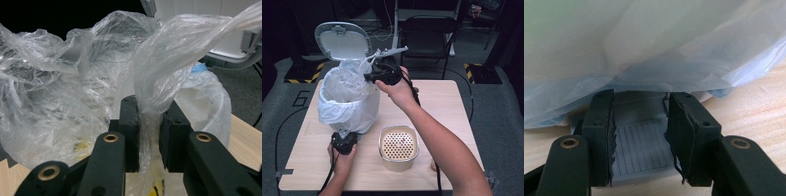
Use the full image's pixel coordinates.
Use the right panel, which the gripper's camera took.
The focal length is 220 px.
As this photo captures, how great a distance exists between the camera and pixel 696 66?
0.095 metres

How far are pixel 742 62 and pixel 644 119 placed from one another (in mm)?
52

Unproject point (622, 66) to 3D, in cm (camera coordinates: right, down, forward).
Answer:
(-1.3, -1.2, 8.4)

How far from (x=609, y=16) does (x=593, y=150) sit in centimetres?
4.4

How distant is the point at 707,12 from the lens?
7.4 cm

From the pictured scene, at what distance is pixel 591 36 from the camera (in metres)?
0.069

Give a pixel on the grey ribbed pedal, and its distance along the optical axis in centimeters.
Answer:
(639, 152), 9.8 centimeters

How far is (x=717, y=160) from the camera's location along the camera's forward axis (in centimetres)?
7.4

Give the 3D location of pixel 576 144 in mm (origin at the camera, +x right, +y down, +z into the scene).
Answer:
(-25, 15, 67)

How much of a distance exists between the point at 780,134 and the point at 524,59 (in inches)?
5.43

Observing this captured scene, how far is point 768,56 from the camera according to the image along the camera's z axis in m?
0.106

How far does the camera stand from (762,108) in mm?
147

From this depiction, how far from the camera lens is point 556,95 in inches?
3.32

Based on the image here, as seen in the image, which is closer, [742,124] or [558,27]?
[558,27]

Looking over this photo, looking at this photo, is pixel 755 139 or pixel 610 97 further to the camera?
pixel 755 139

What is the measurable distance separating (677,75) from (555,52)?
1.98 inches

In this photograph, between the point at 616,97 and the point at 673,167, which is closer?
the point at 673,167

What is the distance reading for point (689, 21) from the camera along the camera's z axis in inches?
2.93

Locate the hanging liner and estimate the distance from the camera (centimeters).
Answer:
(612, 38), 7.2 centimeters
